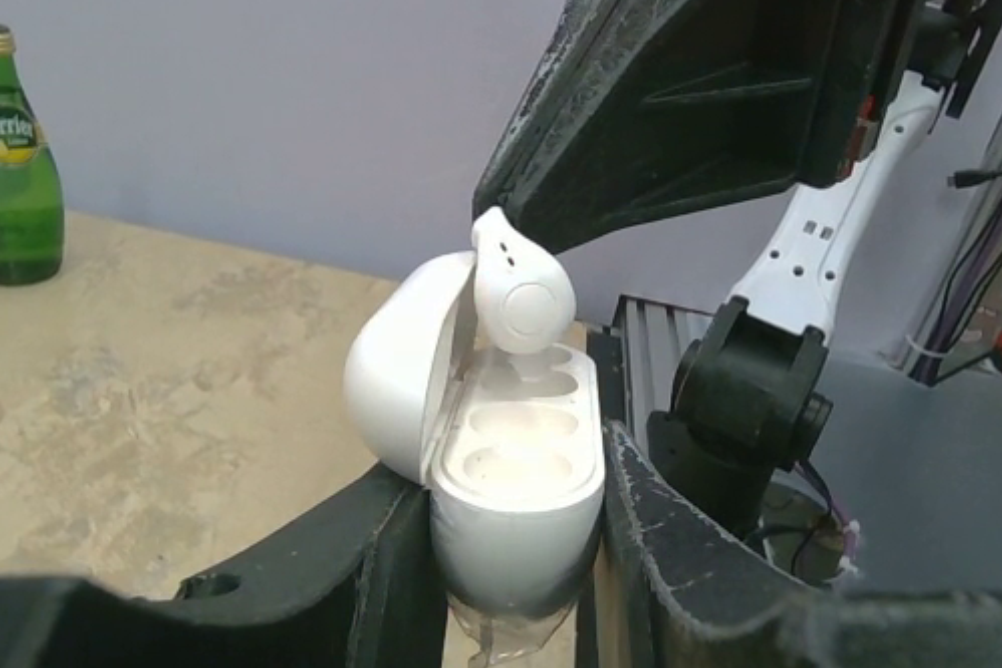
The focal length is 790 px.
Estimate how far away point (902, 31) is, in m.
0.168
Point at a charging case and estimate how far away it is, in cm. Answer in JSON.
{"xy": [488, 428], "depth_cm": 11.3}
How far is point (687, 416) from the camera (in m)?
0.462
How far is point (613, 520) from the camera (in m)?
0.096
